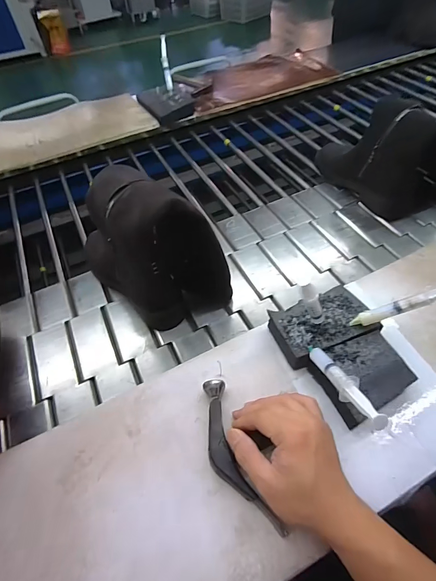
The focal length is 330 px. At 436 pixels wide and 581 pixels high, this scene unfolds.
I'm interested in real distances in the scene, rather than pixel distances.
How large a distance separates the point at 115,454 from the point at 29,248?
754 mm

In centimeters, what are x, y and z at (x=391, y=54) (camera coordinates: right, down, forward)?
(67.5, -91.8, 130.0)

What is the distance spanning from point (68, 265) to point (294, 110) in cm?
83.9

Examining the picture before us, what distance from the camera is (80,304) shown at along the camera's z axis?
600mm

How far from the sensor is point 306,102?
1064 mm

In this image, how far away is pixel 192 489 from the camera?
36.7 cm

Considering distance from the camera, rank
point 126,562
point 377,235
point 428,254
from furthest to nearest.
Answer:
point 377,235 > point 428,254 > point 126,562

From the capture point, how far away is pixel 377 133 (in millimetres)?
637

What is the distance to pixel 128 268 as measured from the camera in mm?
489

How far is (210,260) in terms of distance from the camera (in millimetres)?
486

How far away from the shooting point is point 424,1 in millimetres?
1161

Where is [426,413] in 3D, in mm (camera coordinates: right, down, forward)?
(250, 147, 400)

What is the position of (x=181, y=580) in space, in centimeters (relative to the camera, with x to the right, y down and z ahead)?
(-3.5, 27.9, 32.1)

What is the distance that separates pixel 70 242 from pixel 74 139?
0.938 feet

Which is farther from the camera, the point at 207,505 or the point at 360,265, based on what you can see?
the point at 360,265

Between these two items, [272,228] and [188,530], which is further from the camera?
[272,228]

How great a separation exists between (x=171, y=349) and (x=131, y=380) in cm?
7.7

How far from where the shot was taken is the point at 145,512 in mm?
355

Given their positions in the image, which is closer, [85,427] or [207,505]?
[207,505]

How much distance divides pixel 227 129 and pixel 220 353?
2.525 feet

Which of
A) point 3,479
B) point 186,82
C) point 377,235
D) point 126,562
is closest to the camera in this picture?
point 126,562

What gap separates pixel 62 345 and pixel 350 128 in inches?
39.16

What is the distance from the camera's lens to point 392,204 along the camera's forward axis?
2.282 ft
